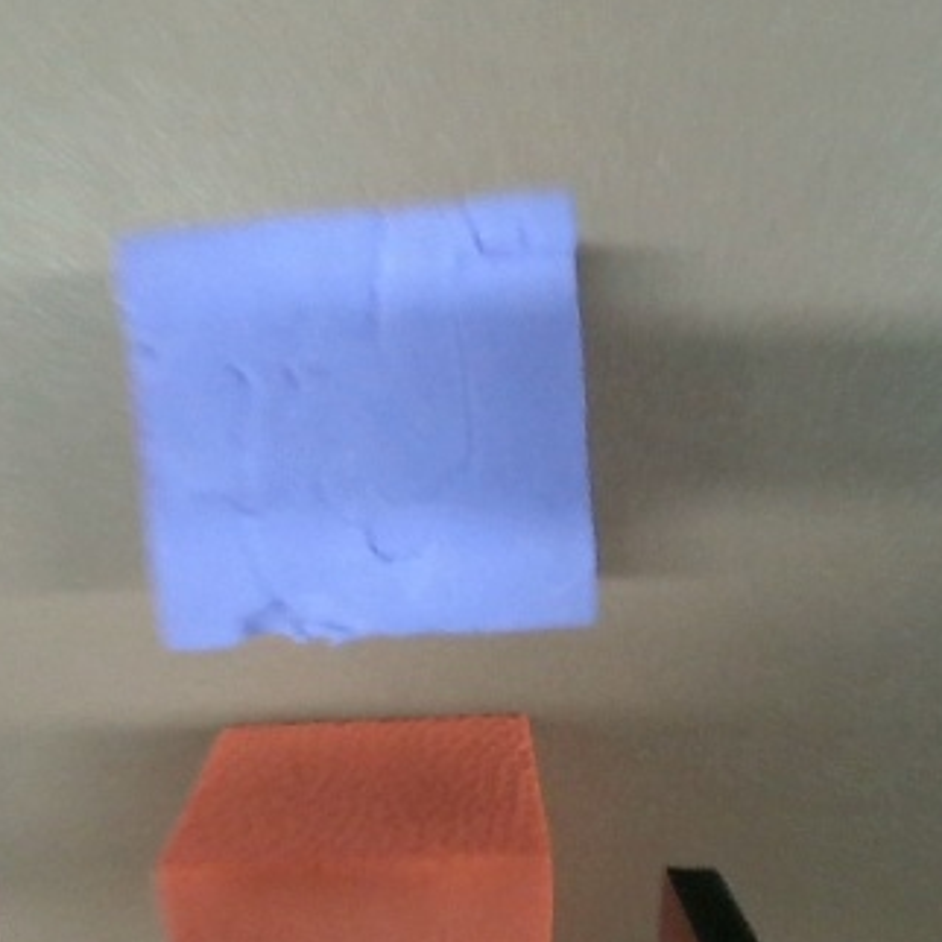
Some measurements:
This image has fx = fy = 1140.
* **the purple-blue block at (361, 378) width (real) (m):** 0.060
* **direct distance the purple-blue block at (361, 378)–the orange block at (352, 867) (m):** 0.071
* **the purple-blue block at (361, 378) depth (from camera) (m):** 0.153
